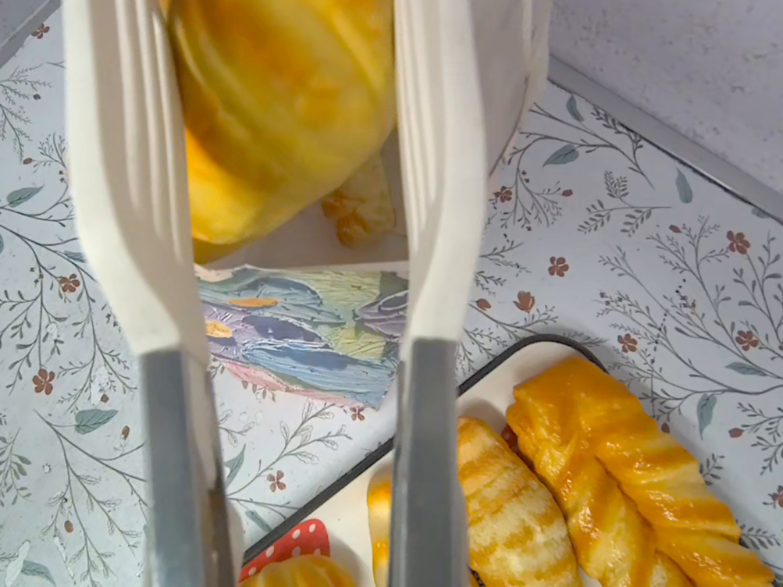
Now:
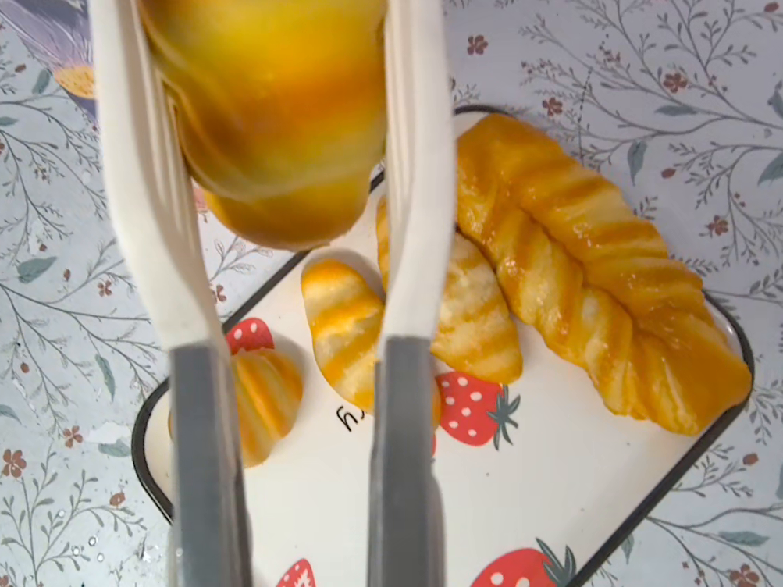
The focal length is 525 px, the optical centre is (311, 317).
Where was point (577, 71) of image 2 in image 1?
[653, 311]
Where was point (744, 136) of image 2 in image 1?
out of view
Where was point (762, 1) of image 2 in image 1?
out of view
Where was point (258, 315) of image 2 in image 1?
[319, 517]
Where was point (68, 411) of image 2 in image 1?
[108, 583]
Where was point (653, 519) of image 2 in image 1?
out of view
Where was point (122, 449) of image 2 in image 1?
out of view
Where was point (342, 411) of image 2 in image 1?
out of view
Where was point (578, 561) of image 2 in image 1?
out of view
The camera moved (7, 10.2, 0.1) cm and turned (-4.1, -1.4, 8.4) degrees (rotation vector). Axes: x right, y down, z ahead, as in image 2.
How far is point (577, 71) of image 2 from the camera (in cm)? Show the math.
Match in image 1: (653, 311)
Lens distortion: small, but non-square pixels can throw off triangulation
Estimated depth ≈ 40.1 cm
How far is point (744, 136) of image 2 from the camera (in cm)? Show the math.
Match in image 1: out of view, so can't triangulate
Estimated depth ≈ 38.0 cm
